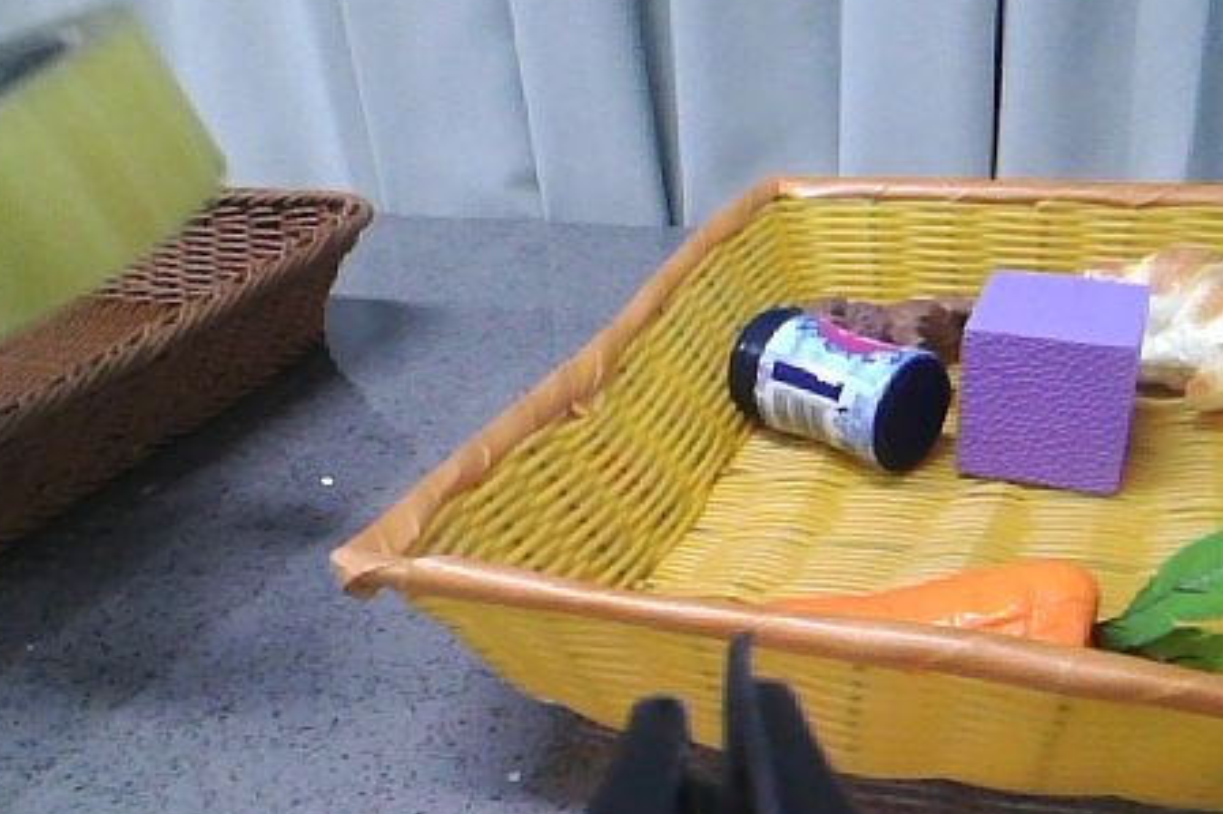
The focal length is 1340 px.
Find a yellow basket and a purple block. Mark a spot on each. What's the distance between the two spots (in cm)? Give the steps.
Yellow basket: at (611, 529), depth ≈ 44.9 cm
Purple block: at (1055, 338), depth ≈ 46.6 cm
Gap across the image ≈ 16.6 cm
Depth gap = 46.6 - 44.9 = 1.7 cm
Total distance = sqrt(gap across the image^2 + depth gap^2) = sqrt(16.6^2 + 1.7^2) = 16.7 cm
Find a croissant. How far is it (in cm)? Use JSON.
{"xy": [1218, 344], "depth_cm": 51.6}
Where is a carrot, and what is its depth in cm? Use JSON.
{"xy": [1030, 597], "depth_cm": 35.2}
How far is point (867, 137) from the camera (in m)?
0.764
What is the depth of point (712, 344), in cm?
55.2
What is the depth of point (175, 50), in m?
0.895
